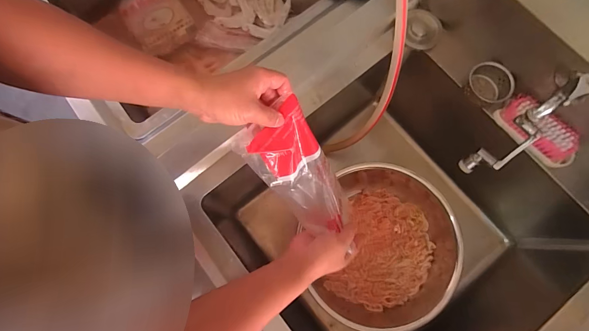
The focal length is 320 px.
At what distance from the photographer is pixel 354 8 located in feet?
2.04

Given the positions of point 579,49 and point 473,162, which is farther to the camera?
point 473,162

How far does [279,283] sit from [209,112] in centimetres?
23.7

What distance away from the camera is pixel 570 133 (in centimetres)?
51.7

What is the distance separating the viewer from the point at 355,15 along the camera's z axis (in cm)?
60.4

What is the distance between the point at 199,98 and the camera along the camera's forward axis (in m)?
0.36

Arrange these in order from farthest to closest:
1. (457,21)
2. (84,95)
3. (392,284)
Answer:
(392,284)
(457,21)
(84,95)

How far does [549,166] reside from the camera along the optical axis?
54.6 centimetres

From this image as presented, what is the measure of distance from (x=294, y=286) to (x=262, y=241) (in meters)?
0.41

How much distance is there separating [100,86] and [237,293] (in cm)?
28.9

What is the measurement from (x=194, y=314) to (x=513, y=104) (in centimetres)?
59.1

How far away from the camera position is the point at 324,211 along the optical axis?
48.7cm

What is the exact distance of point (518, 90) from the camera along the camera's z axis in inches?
22.31

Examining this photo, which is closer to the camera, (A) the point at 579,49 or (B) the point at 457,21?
(A) the point at 579,49

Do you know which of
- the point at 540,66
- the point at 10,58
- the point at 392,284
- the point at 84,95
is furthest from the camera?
the point at 392,284

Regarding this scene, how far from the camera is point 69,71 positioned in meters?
0.32

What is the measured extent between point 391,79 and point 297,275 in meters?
0.42

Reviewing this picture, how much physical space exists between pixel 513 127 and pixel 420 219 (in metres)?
0.31

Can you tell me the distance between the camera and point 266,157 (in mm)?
448

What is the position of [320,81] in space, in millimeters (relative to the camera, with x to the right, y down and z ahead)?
(49, -157, 595)

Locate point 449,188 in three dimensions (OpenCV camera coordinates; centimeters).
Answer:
(39.7, 6.0, 81.8)

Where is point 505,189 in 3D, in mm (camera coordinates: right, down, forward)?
(525, 61, 795)

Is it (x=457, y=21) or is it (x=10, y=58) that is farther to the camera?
(x=457, y=21)
